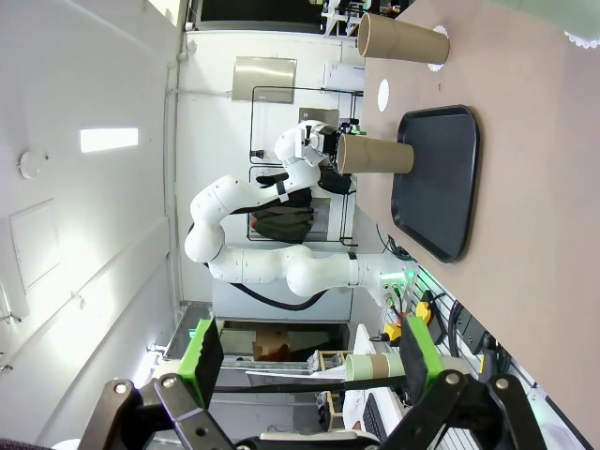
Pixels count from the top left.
Give me the depth of the point at <137, 80>. In meters, please. Number only. 2.89
The bare white coaster is how far from the camera? In meters, please. Number only. (Use 'can't see it' if it's out of view.) 0.90
What distance separates the tray from the camera? In meters, please. Number only. (Use 'can't see it' if it's out of view.) 0.58
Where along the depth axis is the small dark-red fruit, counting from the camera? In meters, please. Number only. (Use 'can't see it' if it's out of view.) can't see it
